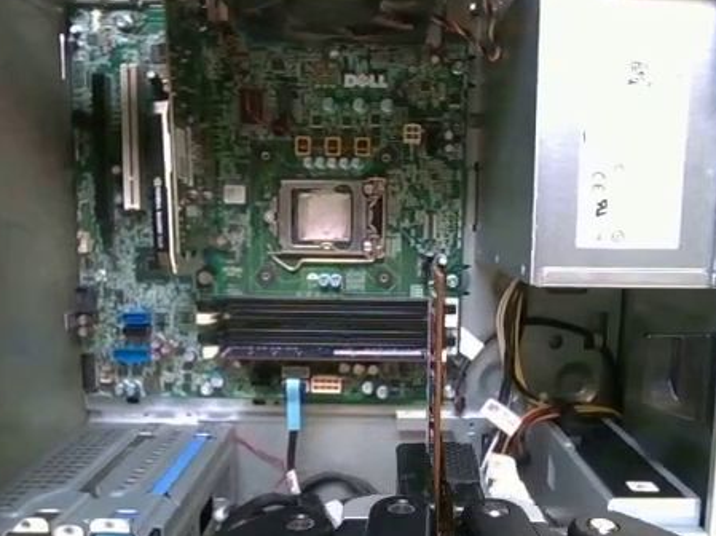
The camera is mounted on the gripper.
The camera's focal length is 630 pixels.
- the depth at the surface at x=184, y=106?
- The camera is 34.1 cm from the surface at x=184, y=106.
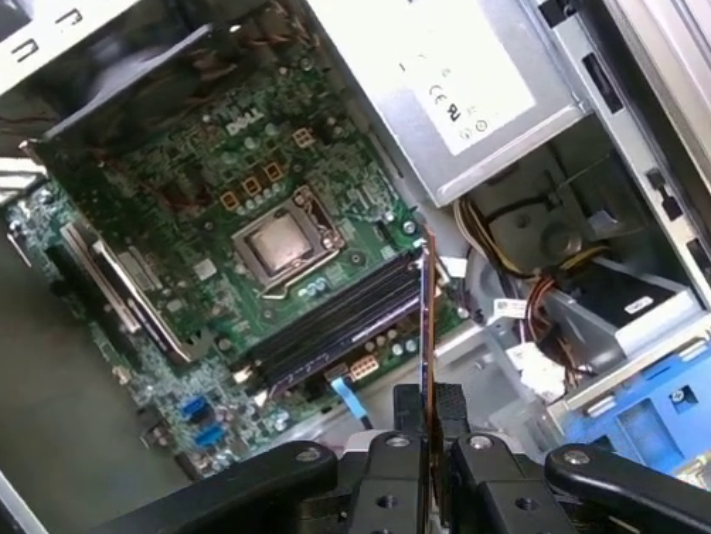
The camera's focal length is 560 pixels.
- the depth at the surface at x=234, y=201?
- The camera is 39.1 cm from the surface at x=234, y=201.
